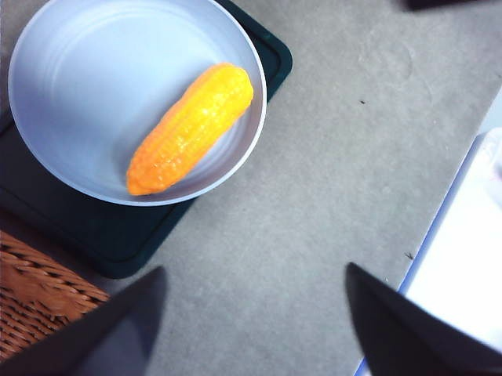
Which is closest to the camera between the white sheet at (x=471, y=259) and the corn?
The corn is nearer the lens.

